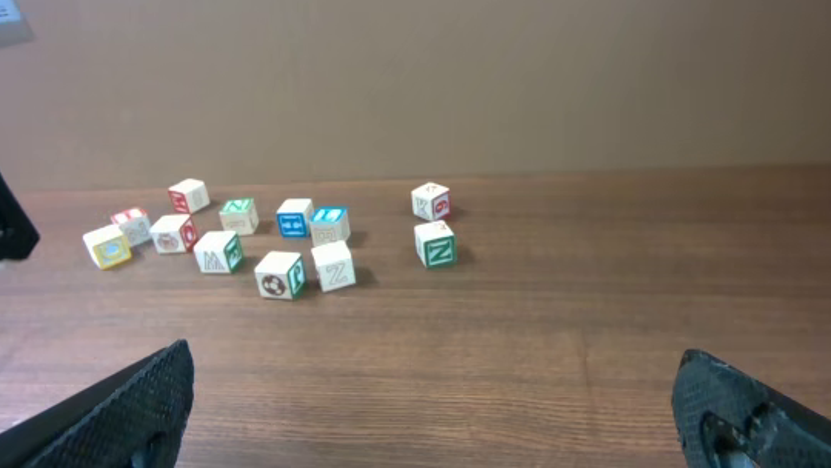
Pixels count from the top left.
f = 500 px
Operator: Would the hand remain short of the red-faced cube located at column 430, row 197 following a 20 cm forward move along its axis?
Robot: Yep.
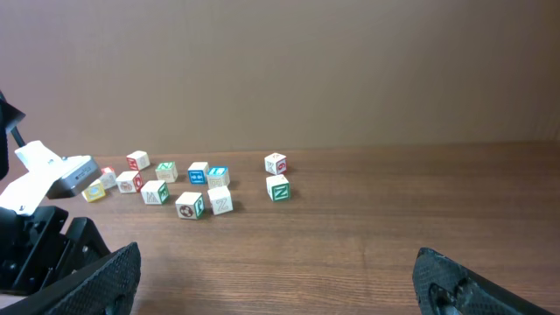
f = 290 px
Operator: Would the hand remain short of the red-faced cube located at column 275, row 161 following a 100 cm forward move along its axis?
Robot: Nope.
